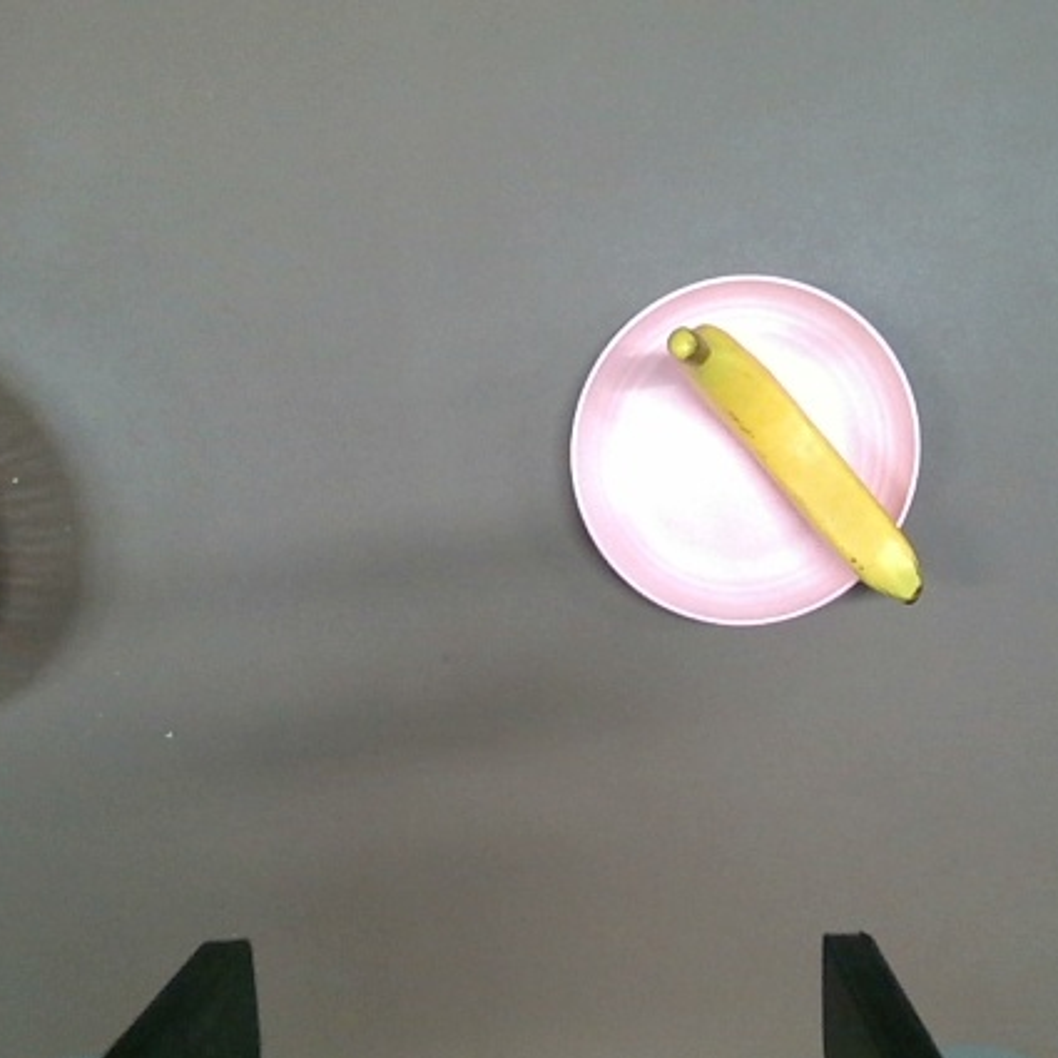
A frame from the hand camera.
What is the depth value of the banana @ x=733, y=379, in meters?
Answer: 0.502
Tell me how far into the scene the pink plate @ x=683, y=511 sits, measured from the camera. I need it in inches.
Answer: 22.4
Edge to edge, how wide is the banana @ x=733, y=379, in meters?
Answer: 0.034
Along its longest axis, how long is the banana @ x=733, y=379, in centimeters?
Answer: 19.2
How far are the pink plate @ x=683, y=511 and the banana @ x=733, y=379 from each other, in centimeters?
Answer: 9.3
